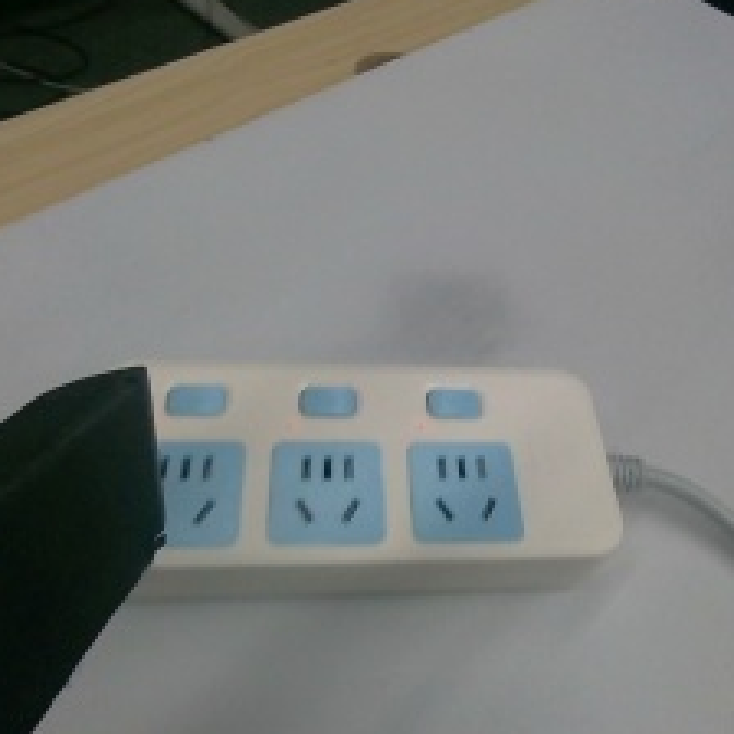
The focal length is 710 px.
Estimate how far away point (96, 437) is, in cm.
7.4
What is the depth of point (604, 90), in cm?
43.9
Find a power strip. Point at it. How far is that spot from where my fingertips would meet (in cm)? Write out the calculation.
Where the fingertips would meet: at (500, 391), depth ≈ 11.4 cm
Power strip: at (358, 480), depth ≈ 22.0 cm
Ahead = object depth - fingertip depth = 22.0 - 11.4 = 10.6 cm
Right of the fingertips ≈ -3.5 cm
Down from the fingertips ≈ 3.4 cm
Straight-line distance = sqrt(ahead^2 + right^2 + down^2) = sqrt(10.6^2 + (-3.5)^2 + 3.4^2) = 11.7 cm
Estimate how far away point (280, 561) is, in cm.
20.1
